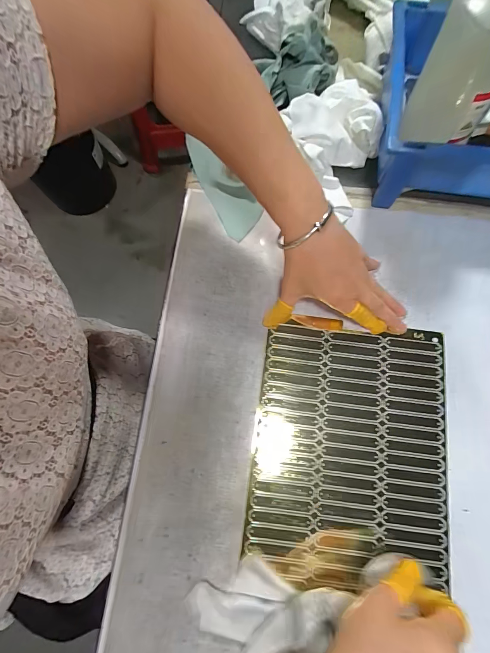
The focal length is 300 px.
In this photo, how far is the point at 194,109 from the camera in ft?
0.856

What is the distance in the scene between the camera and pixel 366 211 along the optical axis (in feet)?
1.258

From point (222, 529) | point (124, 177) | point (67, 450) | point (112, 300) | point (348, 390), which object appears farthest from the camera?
point (124, 177)

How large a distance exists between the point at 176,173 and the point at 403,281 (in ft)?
4.281

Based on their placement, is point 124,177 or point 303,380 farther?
point 124,177

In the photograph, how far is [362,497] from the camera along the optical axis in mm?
281

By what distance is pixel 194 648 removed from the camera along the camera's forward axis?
0.247 meters

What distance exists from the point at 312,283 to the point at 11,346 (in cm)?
22.4

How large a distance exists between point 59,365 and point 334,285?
0.223 meters

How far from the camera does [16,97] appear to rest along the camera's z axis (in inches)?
7.12

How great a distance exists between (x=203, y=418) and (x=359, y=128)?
14.81 inches

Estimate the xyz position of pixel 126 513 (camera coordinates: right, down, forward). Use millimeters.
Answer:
(-112, 179, 281)

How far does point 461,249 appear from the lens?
36.2 centimetres

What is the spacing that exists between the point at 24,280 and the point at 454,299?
0.407 m

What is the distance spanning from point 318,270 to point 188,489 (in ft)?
0.786

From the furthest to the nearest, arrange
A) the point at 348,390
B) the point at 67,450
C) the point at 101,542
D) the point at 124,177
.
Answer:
1. the point at 124,177
2. the point at 101,542
3. the point at 348,390
4. the point at 67,450

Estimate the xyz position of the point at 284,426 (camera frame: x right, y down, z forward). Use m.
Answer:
(0.041, 0.103, 0.302)

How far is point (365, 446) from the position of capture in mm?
295

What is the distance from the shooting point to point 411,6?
0.371m

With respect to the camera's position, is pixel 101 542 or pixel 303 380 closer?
pixel 303 380

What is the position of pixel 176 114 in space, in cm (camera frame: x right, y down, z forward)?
(-5.6, -17.7, 27.1)

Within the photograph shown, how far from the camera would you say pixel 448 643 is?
174 millimetres

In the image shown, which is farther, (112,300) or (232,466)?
(112,300)
